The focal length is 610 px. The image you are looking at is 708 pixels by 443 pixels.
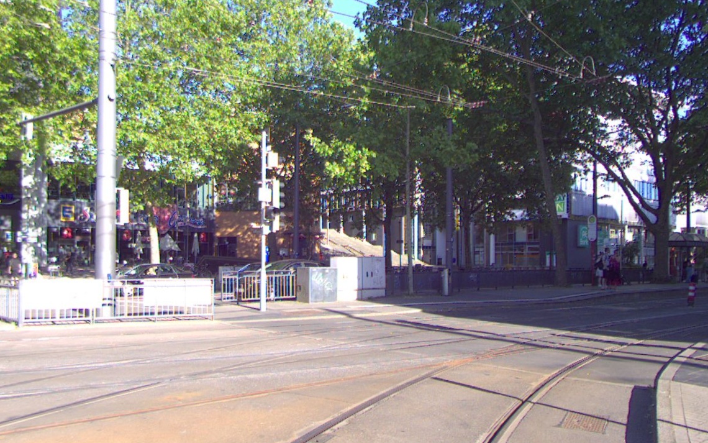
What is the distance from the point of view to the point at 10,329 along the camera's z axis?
1112cm

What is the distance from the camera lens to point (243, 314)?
14.3m

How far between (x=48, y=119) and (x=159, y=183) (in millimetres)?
6882

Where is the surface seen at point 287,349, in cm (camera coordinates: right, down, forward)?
(-103, 190, 930)

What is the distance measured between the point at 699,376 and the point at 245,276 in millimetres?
13280

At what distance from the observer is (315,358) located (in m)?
8.50

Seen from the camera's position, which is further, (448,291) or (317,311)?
(448,291)

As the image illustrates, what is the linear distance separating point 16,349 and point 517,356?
7.55 m

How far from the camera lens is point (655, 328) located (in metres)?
13.0

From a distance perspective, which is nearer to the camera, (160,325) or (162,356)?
(162,356)

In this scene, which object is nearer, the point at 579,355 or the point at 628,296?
the point at 579,355

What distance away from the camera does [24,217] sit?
40302mm

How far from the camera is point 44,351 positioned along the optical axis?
8.70 m

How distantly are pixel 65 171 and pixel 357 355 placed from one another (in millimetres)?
29316

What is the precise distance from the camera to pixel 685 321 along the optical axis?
14.8 metres

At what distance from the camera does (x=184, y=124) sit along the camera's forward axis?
29.5m

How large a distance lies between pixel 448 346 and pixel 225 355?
3580mm

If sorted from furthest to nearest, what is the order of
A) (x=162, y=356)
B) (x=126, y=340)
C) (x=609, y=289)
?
1. (x=609, y=289)
2. (x=126, y=340)
3. (x=162, y=356)

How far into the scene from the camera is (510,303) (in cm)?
1953

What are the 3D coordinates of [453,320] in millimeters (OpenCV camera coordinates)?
(2197, 2160, 13929)

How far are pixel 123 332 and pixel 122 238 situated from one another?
54.2 m

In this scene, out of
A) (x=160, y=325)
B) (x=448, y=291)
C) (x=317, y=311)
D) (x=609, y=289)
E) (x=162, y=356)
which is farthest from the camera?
(x=609, y=289)

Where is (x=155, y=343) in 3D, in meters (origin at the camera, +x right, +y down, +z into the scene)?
(-3.28, 1.93, 9.76)
